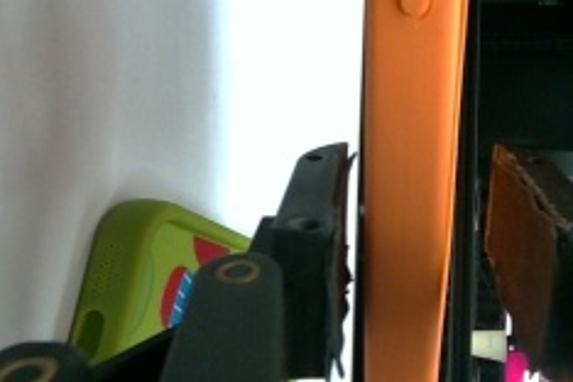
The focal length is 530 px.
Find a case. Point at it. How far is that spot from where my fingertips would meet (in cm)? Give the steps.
Where the fingertips would meet: at (409, 187), depth ≈ 11.2 cm
Case: at (412, 157), depth ≈ 8.1 cm
Forward = object depth - fingertip depth = 8.1 - 11.2 = -3.1 cm
Right of the fingertips ≈ -0.2 cm
Down from the fingertips ≈ -0.7 cm
Distance = √(forward² + right² + down²) = √((-3.1)² + (-0.2)² + (-0.7)²) = 3.2 cm
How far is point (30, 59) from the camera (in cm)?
11.5
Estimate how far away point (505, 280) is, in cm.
9.2
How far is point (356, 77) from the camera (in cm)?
42.0
